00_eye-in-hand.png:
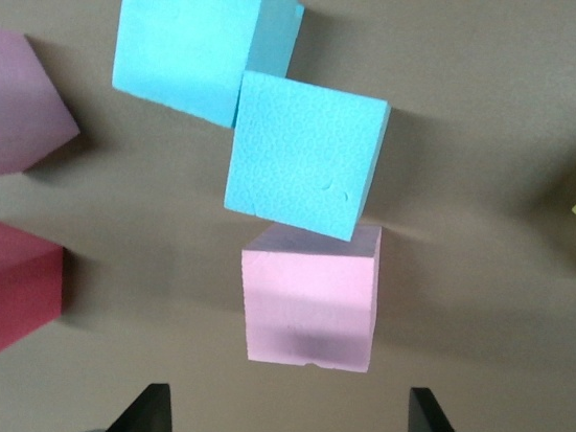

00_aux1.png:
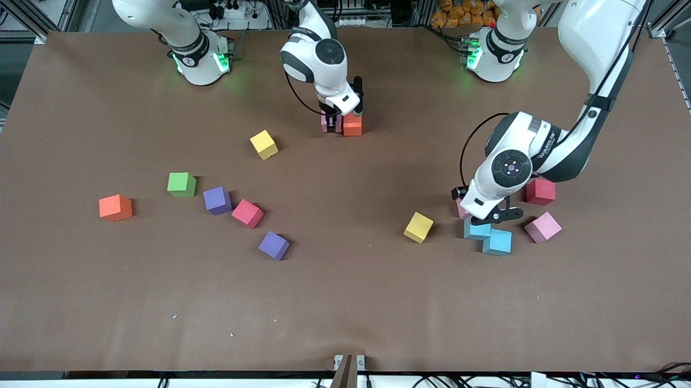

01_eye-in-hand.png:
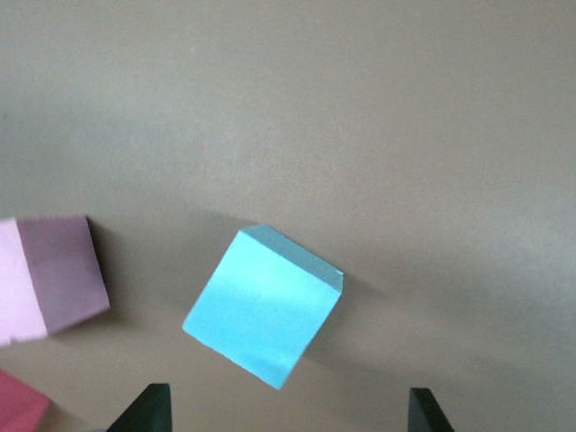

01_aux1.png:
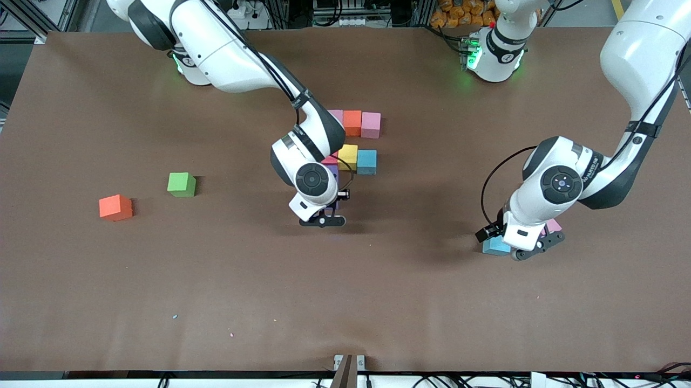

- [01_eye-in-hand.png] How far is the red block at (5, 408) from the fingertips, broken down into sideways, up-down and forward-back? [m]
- Left 0.189 m, down 0.044 m and forward 0.090 m.
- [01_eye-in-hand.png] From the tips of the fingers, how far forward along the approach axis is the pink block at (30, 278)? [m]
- Roughly 0.050 m.
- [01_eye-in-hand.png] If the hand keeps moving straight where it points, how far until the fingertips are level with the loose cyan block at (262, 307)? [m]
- Roughly 0.041 m.
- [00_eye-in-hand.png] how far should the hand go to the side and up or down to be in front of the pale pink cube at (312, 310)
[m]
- Right 0.008 m and up 0.034 m.
